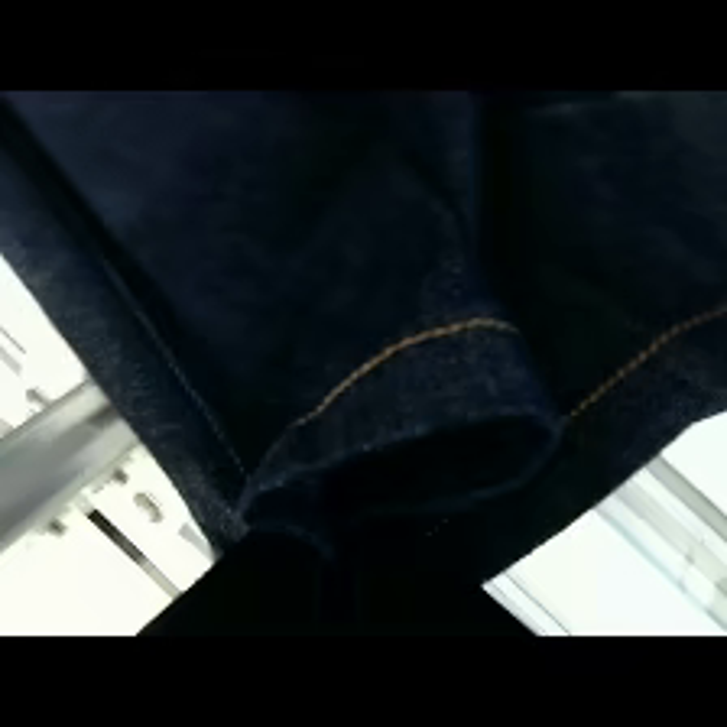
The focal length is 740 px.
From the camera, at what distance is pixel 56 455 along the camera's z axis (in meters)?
0.315

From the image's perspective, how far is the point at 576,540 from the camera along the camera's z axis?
0.793ft

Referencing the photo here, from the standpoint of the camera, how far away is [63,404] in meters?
0.327

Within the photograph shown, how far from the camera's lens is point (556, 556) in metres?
0.250

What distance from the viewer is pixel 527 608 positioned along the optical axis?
0.891 ft
